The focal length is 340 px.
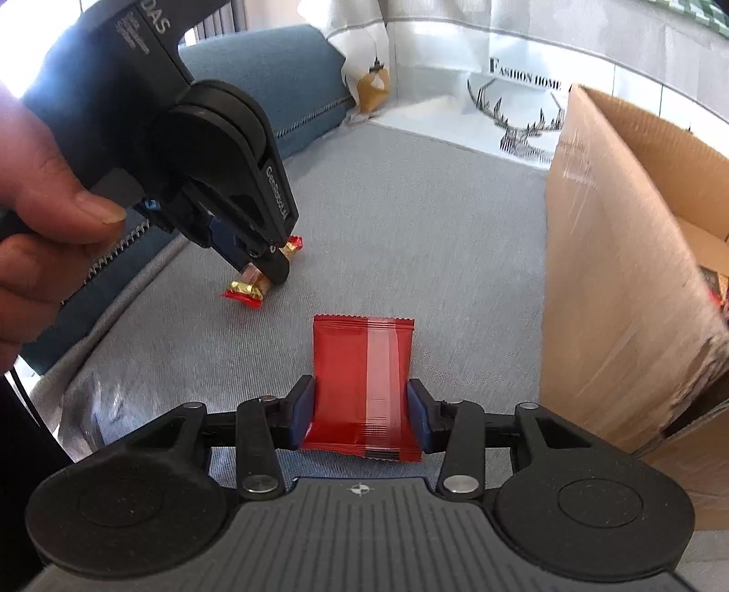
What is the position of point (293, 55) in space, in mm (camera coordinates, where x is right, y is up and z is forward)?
(-84, 311, 334)

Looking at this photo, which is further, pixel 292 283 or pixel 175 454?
pixel 292 283

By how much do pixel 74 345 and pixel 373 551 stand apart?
260 mm

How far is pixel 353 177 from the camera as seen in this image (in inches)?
13.13

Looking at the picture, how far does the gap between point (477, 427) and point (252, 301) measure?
167 millimetres

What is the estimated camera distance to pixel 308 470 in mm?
136

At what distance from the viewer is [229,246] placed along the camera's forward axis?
0.658 feet

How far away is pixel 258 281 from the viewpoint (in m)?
0.216

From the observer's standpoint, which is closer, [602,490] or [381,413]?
[602,490]

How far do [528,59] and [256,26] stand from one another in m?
0.749

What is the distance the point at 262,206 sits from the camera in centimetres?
12.8

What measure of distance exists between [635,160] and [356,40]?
0.451 meters

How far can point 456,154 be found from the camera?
1.221 ft

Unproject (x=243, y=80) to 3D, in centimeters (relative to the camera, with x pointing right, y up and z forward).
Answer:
(-12.0, 22.8, 27.6)

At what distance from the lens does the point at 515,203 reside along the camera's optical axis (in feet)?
0.995

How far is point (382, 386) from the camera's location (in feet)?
0.450

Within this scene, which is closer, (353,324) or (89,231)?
(89,231)
